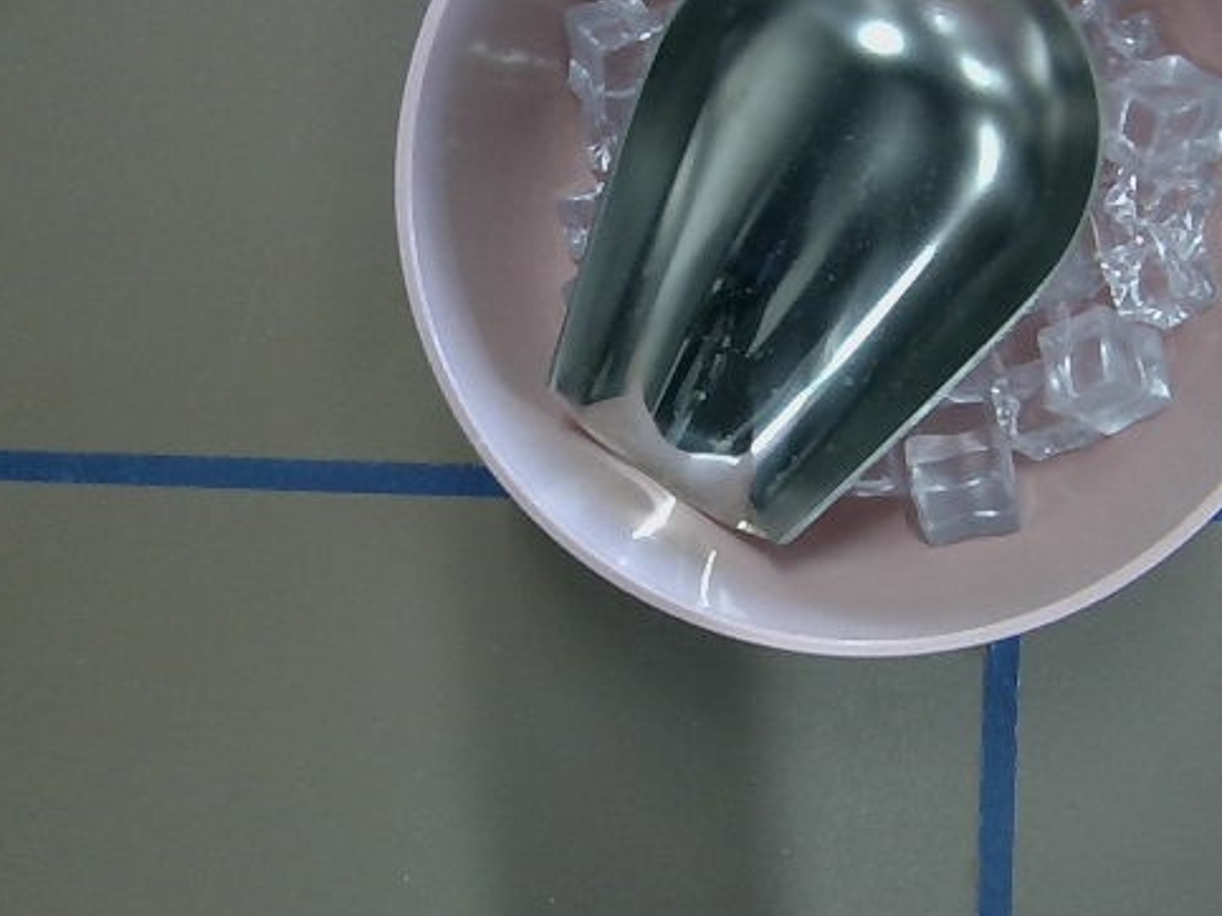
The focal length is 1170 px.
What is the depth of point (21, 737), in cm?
37.6
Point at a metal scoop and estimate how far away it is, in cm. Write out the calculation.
Position in the image: (853, 178)
Endpoints: (664, 39), (1089, 196)
Size in pixels = √((1089 − 664)² + (196 − 39)²) = 453 px
True size ≈ 9.5 cm
Distance = focal length × true size / size in pixels = 1170 × 9.5 / 453 = 24.5 cm
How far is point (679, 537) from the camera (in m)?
0.28
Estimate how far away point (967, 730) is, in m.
0.34
